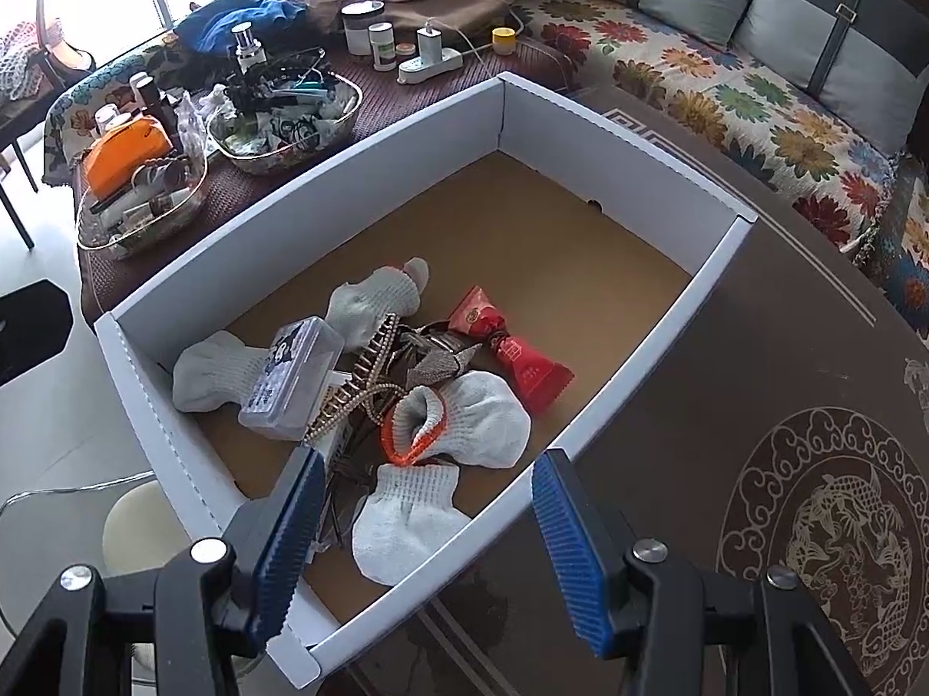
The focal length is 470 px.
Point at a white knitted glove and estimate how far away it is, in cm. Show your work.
Position in the image: (474, 422)
Opposite edges: (386, 416), (530, 420)
Span in pixels = sqrt((530 - 386)^2 + (420 - 416)^2) = 144 px
True span: about 10.4 cm
Distance from the camera = focal length * true span / span in pixels = 470 * 10.4 / 144 = 33.9 cm
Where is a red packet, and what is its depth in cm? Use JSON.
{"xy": [538, 380], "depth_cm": 35.1}
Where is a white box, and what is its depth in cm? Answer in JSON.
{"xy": [662, 200], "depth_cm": 40.5}
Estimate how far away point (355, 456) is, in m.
0.342
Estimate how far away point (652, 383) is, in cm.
37.8
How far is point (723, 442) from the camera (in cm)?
34.3
